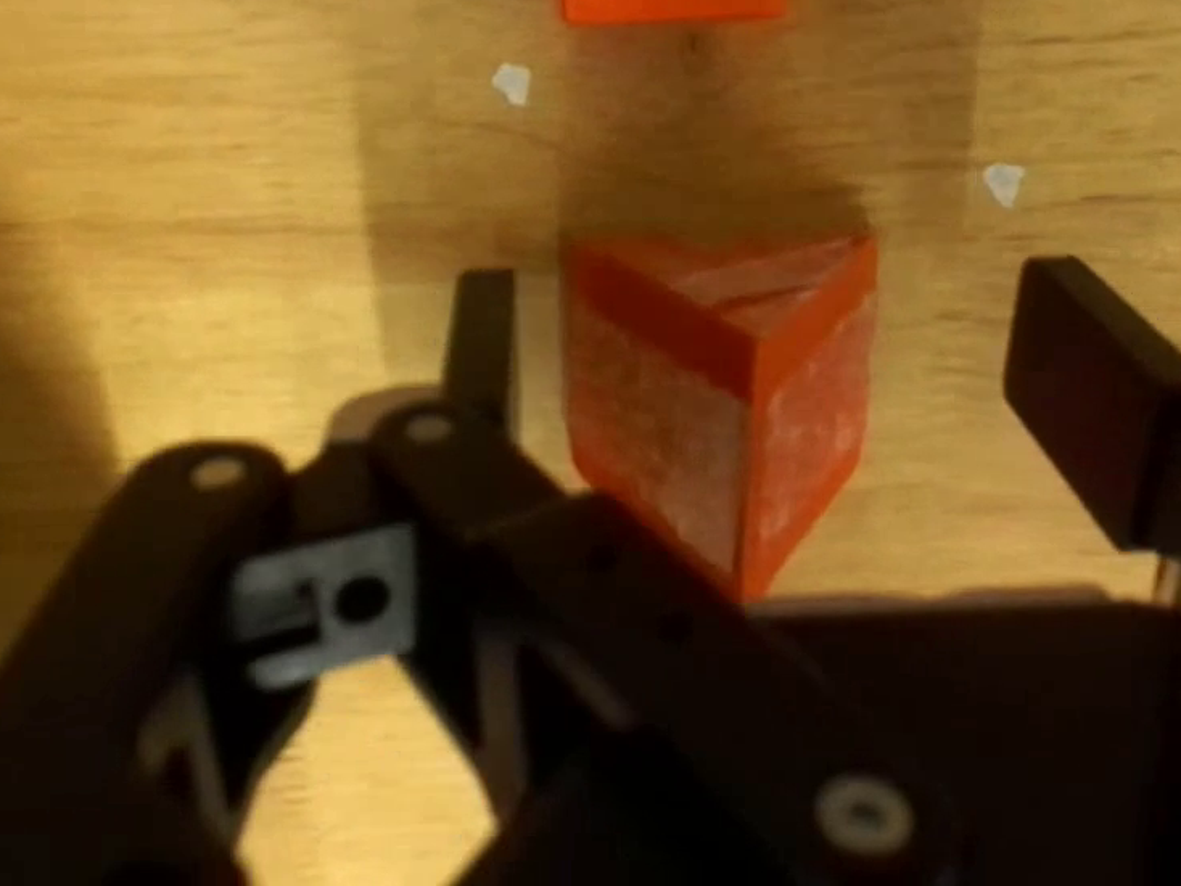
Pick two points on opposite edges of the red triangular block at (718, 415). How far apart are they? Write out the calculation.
Actual span ≈ 4.4 cm
Opposite edges: (563, 417), (865, 415)
Span in the image = √((865 - 563)² + (417 - 415)²) = 302 px
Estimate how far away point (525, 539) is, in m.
0.09
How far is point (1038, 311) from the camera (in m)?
0.16
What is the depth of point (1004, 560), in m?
0.20
